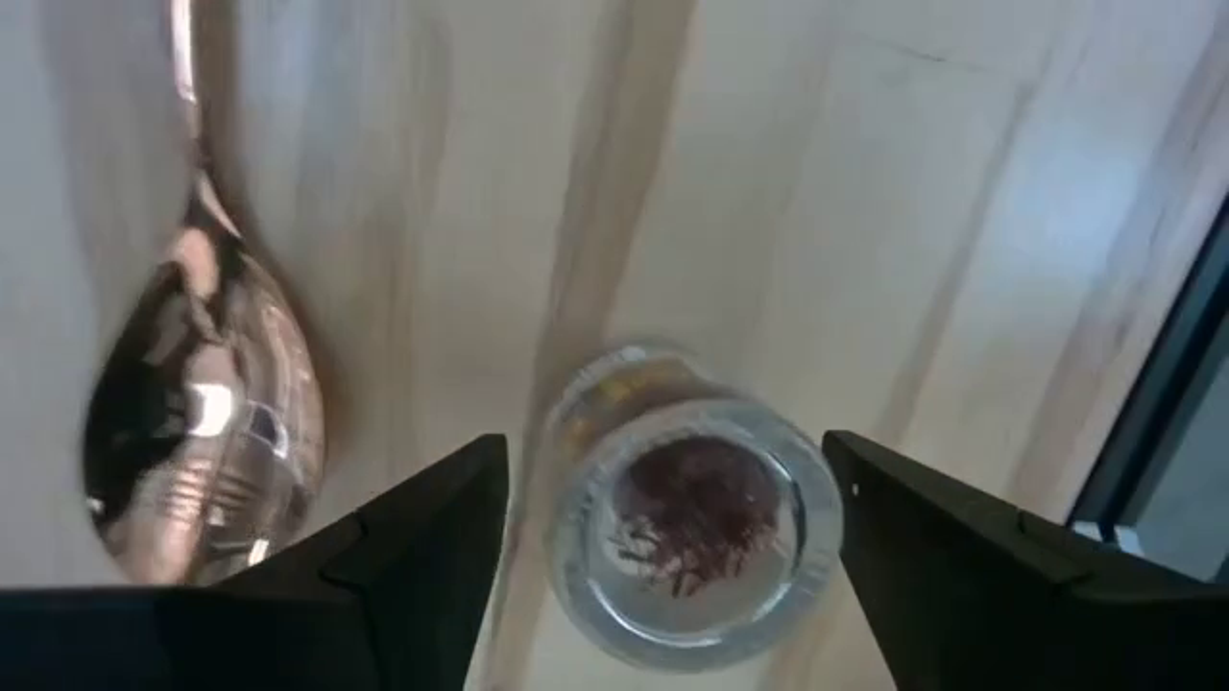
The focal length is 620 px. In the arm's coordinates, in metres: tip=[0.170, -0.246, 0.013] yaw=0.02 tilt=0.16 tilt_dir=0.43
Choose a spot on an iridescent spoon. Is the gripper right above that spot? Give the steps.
Iridescent spoon: at (206, 413)
Spot straight below the gripper: (675, 459)
Offset right in the picture ≈ -0.087 m
Offset up in the picture ≈ 0.005 m
Picture right, in the arm's axes = (cos(yaw), sin(yaw)) = (cos(0.02), sin(0.02)) = (1.000, 0.020)
Picture up, in the arm's axes = (-sin(yaw), cos(yaw)) = (-0.020, 1.000)
Move = offset right × picture right + offset up × picture up = -0.087 × (1.000, 0.020) + 0.005 × (-0.020, 1.000) = (-0.087, 0.003) m
Target = tip + move = (0.170, -0.246) + (-0.087, 0.003) = (0.083, -0.243) m
Length of the move = √((-0.087)² + 0.003²) = 0.087 m
Lined up (within 0.02 m)? 0.087 ≥ 0.02, so no
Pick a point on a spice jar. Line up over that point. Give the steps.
Spice jar: at (694, 536)
Spot straight below the gripper: (675, 459)
Offset right in the picture ≈ 0.001 m
Offset up in the picture ≈ -0.009 m
Picture right, in the arm's axes = (cos(yaw), sin(yaw)) = (cos(0.02), sin(0.02)) = (1.000, 0.020)
Picture up, in the arm's axes = (-sin(yaw), cos(yaw)) = (-0.020, 1.000)
Move = offset right × picture right + offset up × picture up = 0.001 × (1.000, 0.020) + (-0.009) × (-0.020, 1.000) = (0.001, -0.009) m
Target = tip + move = (0.170, -0.246) + (0.001, -0.009) = (0.171, -0.255) m
Length of the move = √(0.001² + (-0.009)²) = 0.009 m
Lined up already (within 0.02 m)? 0.009 < 0.02, so yes
